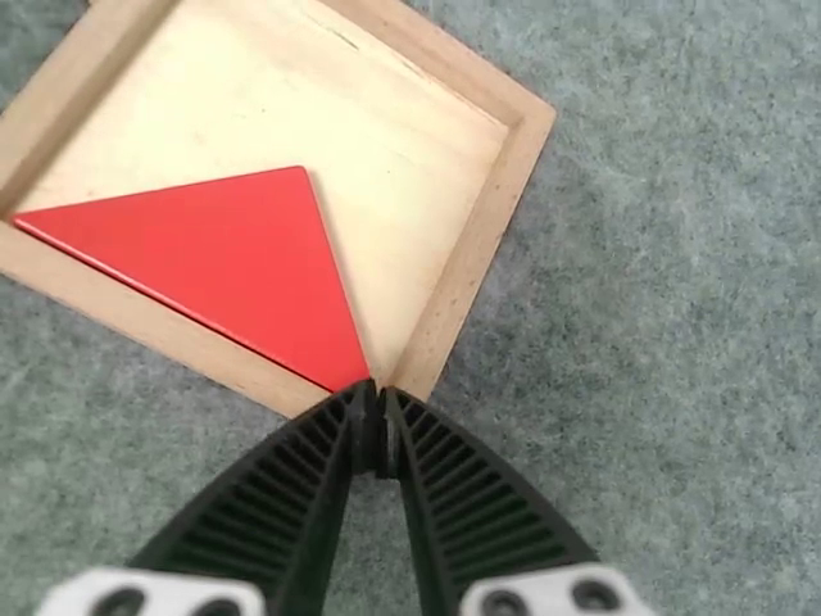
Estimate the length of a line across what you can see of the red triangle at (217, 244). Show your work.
True span: about 4.1 cm
Opposite edges: (182, 313), (255, 173)
Span in the image = sqrt((255 - 182)^2 + (313 - 173)^2) = 158 px
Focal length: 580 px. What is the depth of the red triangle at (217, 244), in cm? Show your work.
Depth = focal length * true span / span in the image = 580 * 4.1 / 158 = 15.1 cm
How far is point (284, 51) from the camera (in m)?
0.168
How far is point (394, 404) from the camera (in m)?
0.127
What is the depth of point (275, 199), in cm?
15.3
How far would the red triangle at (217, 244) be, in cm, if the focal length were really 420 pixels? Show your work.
Depth = focal length * true span / span in the image = 420 * 4.1 / 158 = 10.9 cm
